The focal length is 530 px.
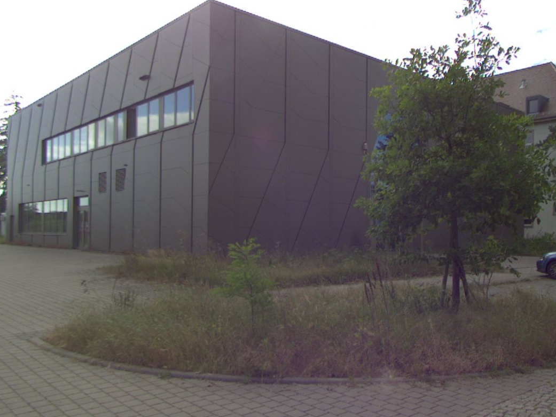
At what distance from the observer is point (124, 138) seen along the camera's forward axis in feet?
88.8

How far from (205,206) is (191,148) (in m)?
2.56

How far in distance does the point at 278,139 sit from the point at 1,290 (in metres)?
13.5

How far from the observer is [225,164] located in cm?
2123

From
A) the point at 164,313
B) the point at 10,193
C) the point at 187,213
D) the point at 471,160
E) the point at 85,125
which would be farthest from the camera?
the point at 10,193

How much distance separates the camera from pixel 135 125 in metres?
26.3

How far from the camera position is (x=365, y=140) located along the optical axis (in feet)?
88.2

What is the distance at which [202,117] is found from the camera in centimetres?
2116

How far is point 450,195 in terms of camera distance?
328 inches

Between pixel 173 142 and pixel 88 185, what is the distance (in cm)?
939

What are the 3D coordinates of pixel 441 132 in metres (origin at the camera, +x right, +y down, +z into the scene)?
(3.04, -1.35, 9.78)

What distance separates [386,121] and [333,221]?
15.8 m

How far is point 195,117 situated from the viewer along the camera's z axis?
846 inches

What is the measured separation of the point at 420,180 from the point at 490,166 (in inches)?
46.7

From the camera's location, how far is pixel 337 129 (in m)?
25.4

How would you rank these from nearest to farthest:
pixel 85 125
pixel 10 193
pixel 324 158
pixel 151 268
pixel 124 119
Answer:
pixel 151 268 → pixel 324 158 → pixel 124 119 → pixel 85 125 → pixel 10 193

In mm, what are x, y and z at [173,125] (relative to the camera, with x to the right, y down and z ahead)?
(-4420, -3400, 22911)

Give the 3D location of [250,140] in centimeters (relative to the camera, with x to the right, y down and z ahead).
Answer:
(-112, -271, 2212)

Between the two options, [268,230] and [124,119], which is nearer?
[268,230]

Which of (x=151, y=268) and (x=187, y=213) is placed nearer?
(x=151, y=268)

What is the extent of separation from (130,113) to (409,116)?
23.5m

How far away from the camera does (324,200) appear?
81.3ft
